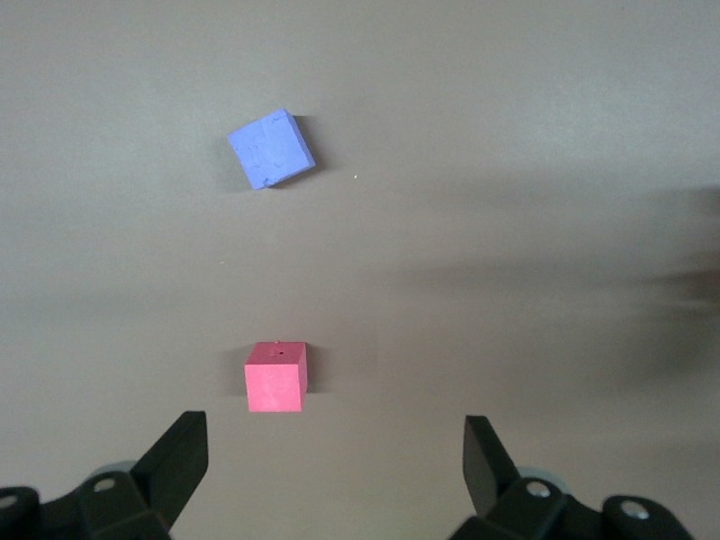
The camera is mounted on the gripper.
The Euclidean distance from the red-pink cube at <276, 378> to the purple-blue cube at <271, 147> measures 9.6 inches.
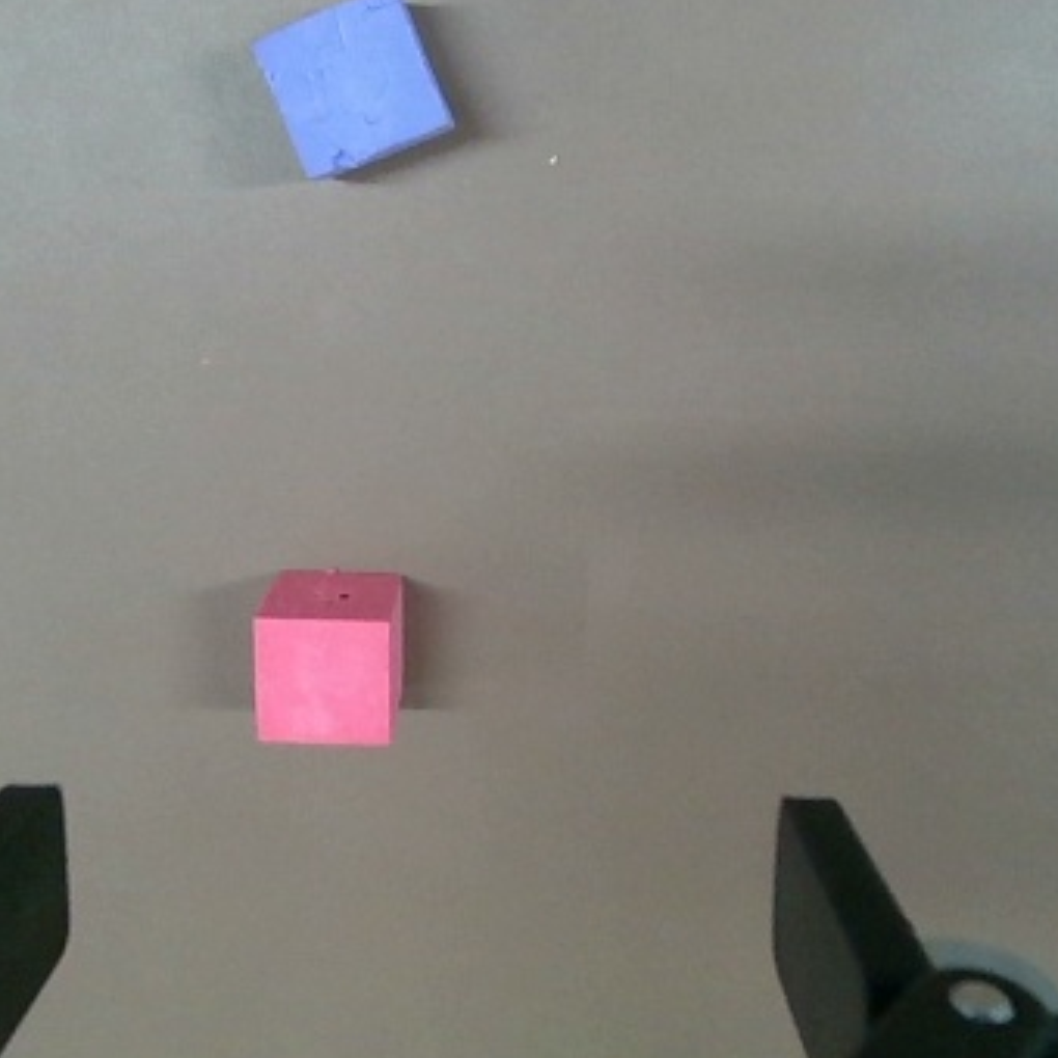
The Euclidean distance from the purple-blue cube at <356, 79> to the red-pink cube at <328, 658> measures 9.6 inches.
